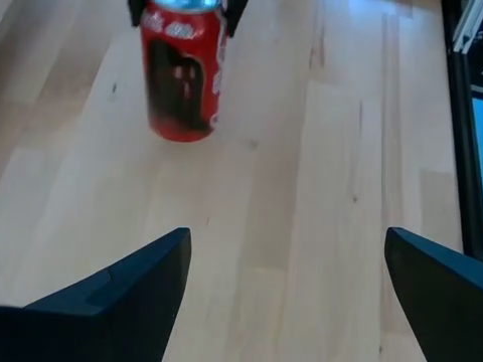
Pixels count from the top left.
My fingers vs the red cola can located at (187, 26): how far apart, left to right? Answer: 5.6 cm to the left
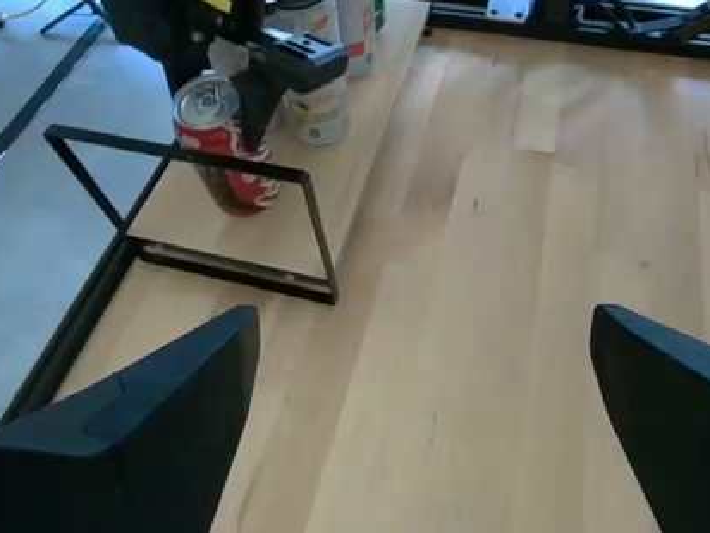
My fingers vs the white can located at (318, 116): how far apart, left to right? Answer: 5.7 cm to the left
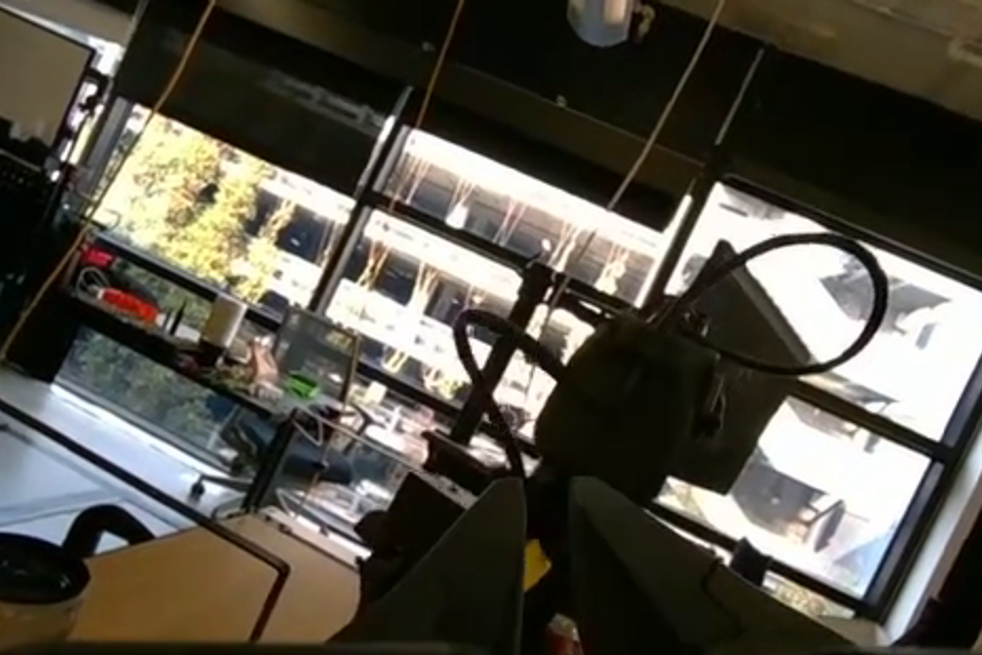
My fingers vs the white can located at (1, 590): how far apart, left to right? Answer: 19.6 cm to the left
